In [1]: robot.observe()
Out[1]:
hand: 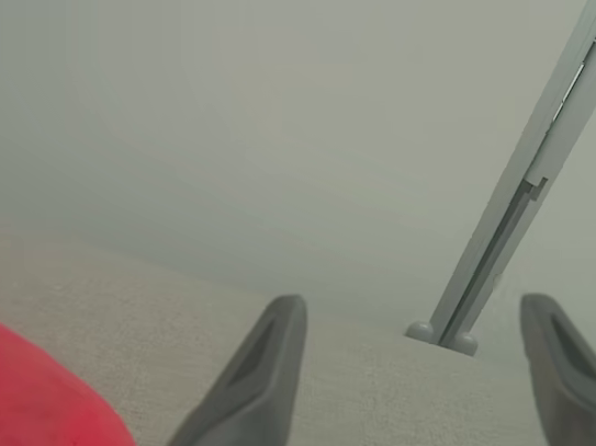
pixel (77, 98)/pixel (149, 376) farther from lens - Pixel (77, 98)
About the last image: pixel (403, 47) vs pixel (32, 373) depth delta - 41.4 cm
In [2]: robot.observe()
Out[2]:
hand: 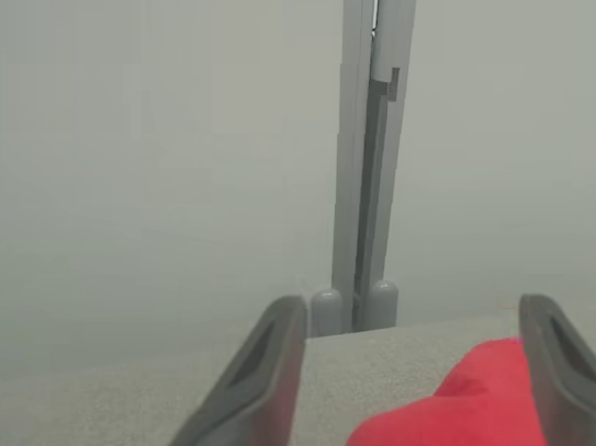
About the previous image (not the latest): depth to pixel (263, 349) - 9.7 cm
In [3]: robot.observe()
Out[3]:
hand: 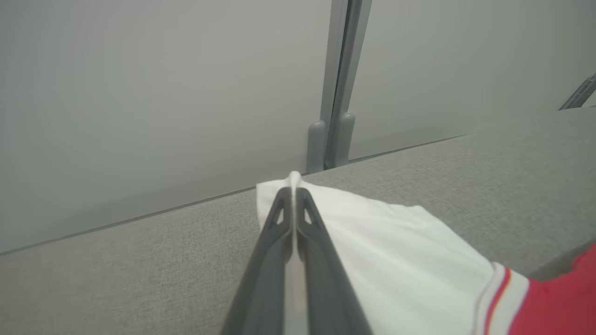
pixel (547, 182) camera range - 23.8 cm
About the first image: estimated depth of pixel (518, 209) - 69.8 cm
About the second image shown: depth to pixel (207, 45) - 52.7 cm
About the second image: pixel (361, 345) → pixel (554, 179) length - 43.4 cm
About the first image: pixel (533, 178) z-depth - 68.2 cm
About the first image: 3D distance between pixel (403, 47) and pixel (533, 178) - 24.2 cm
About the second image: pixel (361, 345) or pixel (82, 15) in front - Pixel (361, 345)
